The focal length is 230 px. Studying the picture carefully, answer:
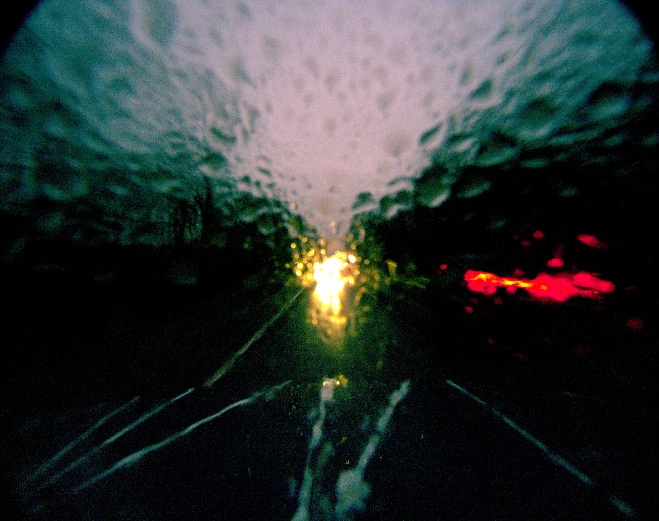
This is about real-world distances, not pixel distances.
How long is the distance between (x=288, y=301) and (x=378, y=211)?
183 ft

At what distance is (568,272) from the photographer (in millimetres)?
2862

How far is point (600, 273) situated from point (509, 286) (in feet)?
3.62

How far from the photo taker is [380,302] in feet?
29.6

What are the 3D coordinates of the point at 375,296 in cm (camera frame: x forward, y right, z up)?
(1053, 202, -152)

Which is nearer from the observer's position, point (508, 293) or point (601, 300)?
point (601, 300)

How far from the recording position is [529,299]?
10.5ft

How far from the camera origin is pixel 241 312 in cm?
872

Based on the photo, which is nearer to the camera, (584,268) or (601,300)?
(601,300)

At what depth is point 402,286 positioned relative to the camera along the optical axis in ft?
48.2

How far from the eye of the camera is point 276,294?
1334cm

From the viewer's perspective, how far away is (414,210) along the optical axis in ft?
158

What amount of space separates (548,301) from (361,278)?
1788cm

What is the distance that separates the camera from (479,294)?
14.2 ft

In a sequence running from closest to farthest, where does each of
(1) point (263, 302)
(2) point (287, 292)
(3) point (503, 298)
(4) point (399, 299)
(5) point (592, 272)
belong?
(5) point (592, 272), (3) point (503, 298), (4) point (399, 299), (1) point (263, 302), (2) point (287, 292)

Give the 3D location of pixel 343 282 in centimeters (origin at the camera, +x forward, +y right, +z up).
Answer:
(1796, 95, -150)

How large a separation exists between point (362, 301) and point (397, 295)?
2184mm

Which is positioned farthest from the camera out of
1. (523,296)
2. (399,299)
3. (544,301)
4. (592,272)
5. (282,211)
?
(282,211)

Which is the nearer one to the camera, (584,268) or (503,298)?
(584,268)

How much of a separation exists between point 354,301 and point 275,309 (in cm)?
316

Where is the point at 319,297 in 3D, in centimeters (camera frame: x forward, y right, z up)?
(1054, -50, -158)

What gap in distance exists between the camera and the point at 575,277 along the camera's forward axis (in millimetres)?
2774

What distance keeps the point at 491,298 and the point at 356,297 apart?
6938 millimetres
